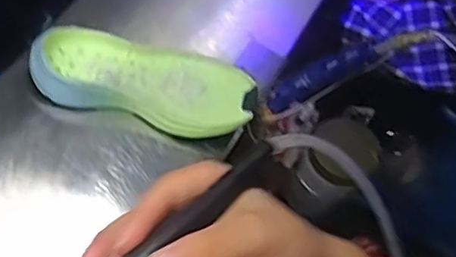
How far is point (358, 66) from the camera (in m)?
0.542
